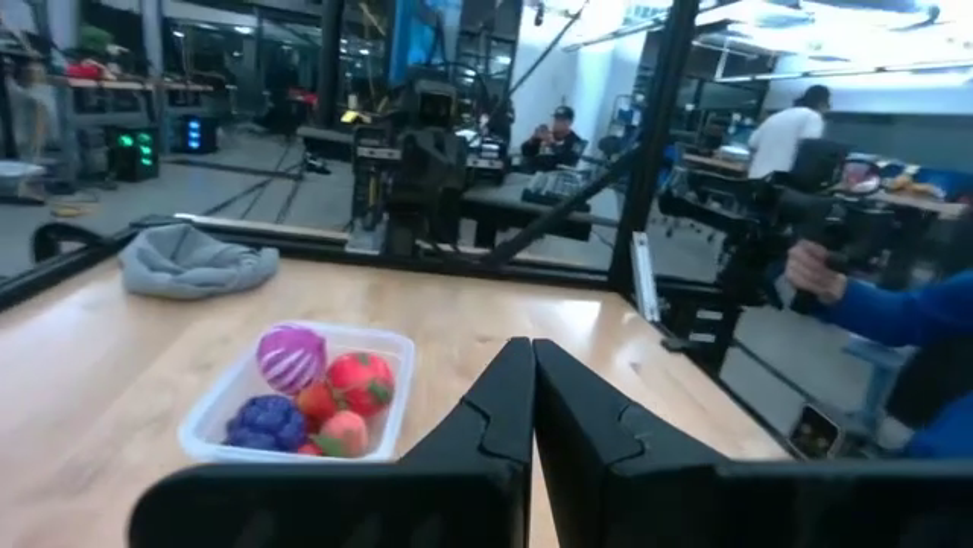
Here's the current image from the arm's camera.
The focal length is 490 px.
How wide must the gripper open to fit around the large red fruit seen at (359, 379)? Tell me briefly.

I'd estimate 4.5 centimetres.

